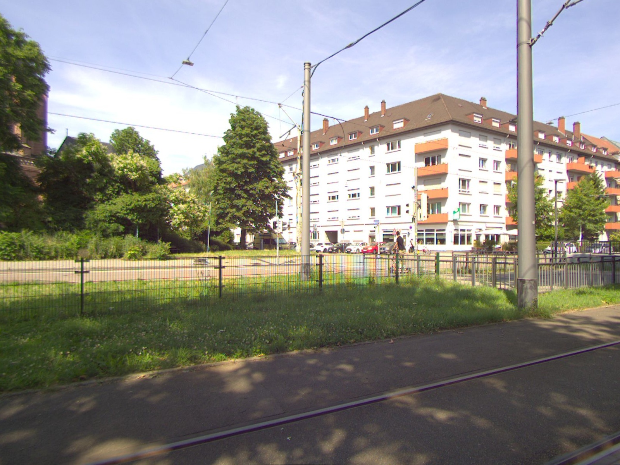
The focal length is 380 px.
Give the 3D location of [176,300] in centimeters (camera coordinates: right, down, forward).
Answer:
(-290, 141, 821)

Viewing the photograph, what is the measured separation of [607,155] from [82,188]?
266ft

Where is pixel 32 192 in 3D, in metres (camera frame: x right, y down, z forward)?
(-22.49, -3.16, 30.47)

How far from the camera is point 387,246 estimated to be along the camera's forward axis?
4511 cm

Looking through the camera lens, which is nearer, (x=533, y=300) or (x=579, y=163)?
(x=533, y=300)

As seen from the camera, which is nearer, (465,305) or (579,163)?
(465,305)

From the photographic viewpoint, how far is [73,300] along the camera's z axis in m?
8.36

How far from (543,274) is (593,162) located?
71774mm

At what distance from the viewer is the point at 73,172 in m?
33.8

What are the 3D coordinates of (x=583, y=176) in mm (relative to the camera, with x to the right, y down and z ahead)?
(38276, -7497, 54211)

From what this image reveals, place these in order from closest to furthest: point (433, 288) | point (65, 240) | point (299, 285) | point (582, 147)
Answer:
point (433, 288)
point (299, 285)
point (65, 240)
point (582, 147)

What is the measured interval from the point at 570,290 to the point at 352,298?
5.77 meters

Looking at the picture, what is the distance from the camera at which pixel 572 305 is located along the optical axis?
27.1 feet

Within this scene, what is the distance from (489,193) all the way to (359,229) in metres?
17.9

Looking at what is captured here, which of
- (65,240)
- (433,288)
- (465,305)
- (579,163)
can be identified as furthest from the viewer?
(579,163)

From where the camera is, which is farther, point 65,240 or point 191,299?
point 65,240

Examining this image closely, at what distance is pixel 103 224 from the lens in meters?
30.4

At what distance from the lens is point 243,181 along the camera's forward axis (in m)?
42.2

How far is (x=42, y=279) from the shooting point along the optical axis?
1322 centimetres

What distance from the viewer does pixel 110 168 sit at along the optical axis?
3116cm

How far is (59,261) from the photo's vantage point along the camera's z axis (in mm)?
22765

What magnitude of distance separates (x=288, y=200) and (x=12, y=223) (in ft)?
145

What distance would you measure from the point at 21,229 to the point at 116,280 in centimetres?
1719
